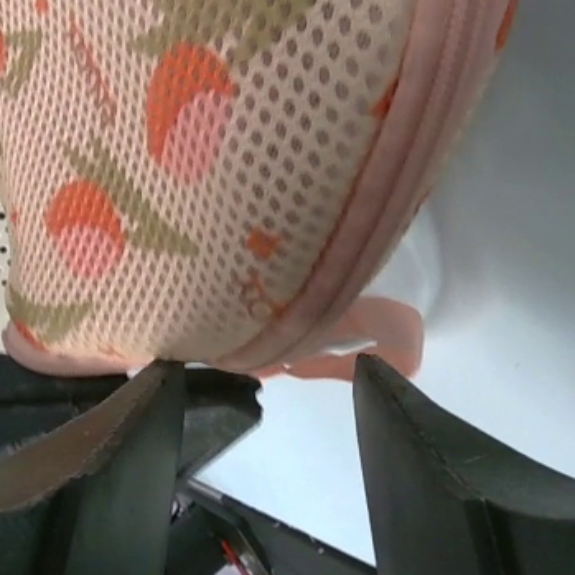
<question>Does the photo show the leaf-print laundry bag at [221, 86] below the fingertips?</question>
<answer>No.</answer>
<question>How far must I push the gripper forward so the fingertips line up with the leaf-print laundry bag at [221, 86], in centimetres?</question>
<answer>1.2 centimetres.</answer>
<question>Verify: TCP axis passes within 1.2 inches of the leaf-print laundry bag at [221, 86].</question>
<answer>No.</answer>
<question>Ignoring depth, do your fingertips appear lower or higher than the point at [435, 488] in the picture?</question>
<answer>Higher.</answer>
